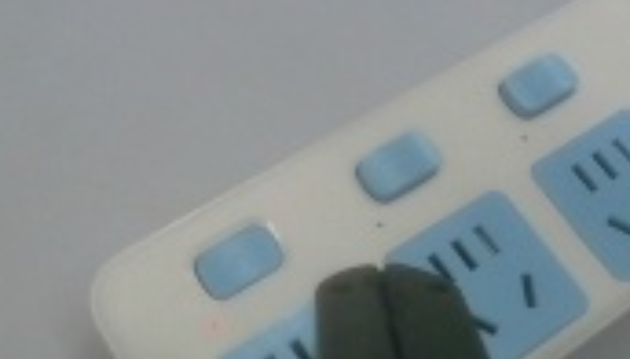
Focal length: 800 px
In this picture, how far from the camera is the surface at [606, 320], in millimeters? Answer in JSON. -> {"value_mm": 170}
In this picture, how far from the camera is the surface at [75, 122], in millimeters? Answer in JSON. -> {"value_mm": 215}
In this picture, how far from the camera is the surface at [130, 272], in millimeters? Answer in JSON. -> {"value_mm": 167}
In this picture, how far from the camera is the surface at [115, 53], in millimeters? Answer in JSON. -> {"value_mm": 226}
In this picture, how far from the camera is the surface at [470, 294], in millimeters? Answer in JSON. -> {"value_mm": 170}
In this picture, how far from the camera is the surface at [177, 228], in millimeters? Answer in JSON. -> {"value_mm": 173}
